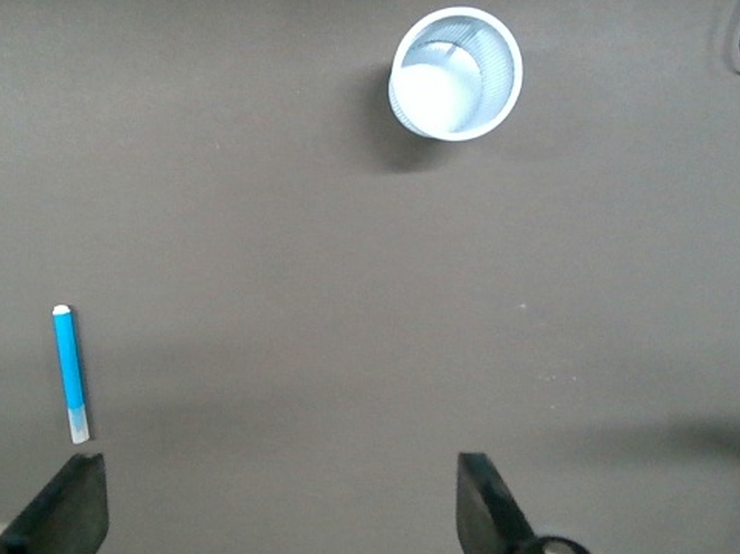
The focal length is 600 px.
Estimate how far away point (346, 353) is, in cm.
55.3
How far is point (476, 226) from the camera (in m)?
0.531
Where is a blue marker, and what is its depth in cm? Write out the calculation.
Position in the image: (62, 314)
Endpoints: (61, 305), (81, 441)
Span in the image = √((81 − 61)² + (441 − 305)²) = 137 px
Real span ≈ 13.5 cm
Distance = focal length × real span ÷ span in the image = 600 × 13.5 ÷ 137 = 59.1 cm
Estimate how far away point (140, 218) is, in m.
0.536
